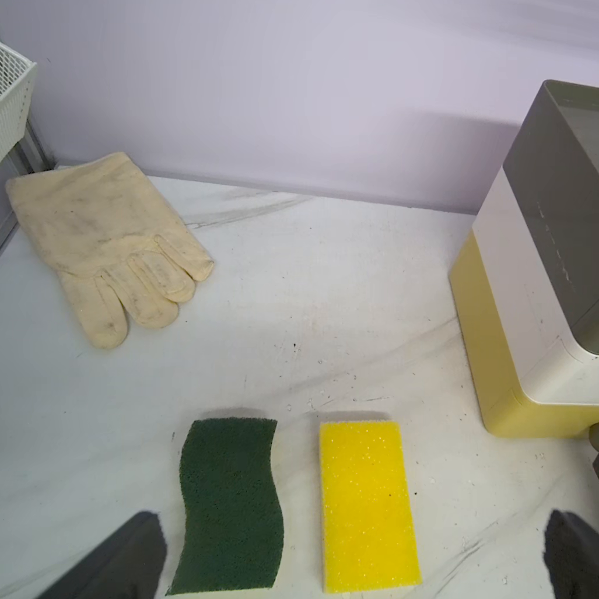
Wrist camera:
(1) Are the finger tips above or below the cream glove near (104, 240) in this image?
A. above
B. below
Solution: B.
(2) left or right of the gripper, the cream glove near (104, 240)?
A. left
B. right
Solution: A.
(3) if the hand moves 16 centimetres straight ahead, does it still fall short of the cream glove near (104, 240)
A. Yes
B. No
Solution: A.
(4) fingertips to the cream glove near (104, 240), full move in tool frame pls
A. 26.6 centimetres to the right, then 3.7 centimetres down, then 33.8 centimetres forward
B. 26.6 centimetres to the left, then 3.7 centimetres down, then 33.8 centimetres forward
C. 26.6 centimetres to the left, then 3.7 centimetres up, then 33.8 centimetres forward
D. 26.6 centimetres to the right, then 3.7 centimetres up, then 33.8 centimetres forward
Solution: B.
